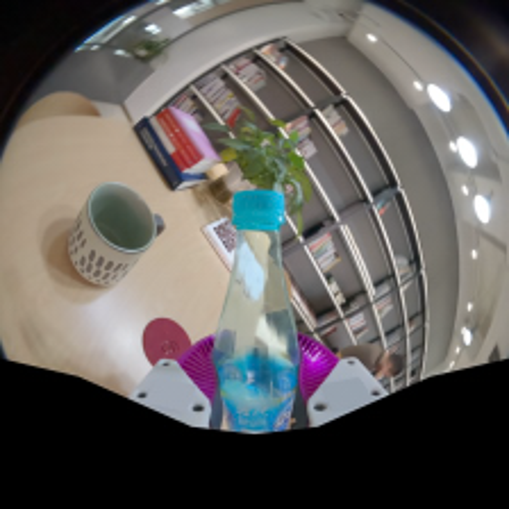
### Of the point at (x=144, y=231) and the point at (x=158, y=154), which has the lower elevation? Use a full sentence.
The one that's lower is the point at (x=158, y=154).

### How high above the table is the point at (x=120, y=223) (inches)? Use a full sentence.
Relative to the table, the height of the point at (x=120, y=223) is 1.5 inches.

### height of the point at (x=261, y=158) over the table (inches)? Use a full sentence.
Relative to the table, the height of the point at (x=261, y=158) is 8.6 inches.

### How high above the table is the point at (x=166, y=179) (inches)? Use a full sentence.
Relative to the table, the height of the point at (x=166, y=179) is 0.0 inches.

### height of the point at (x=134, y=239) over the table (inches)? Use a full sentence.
Measured up from the table, the point at (x=134, y=239) is at 1.9 inches.

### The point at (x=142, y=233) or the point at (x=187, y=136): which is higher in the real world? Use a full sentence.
Of the point at (x=142, y=233) and the point at (x=187, y=136), the point at (x=187, y=136) is higher.

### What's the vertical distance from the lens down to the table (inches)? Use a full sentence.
The camera is 9.5 inches above the table.

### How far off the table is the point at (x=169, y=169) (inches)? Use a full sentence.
Relative to the table, the height of the point at (x=169, y=169) is 1.1 inches.

